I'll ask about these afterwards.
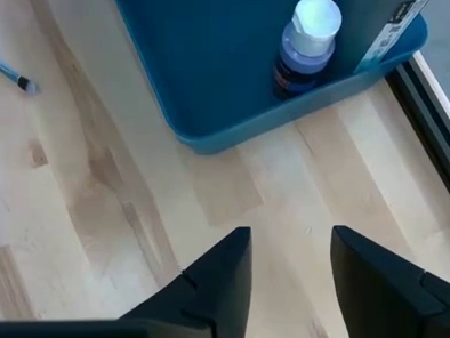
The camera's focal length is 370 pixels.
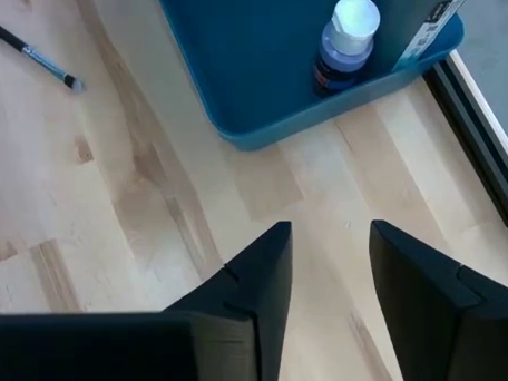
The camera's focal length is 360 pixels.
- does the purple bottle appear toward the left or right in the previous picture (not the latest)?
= right
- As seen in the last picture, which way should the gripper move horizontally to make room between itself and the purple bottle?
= left
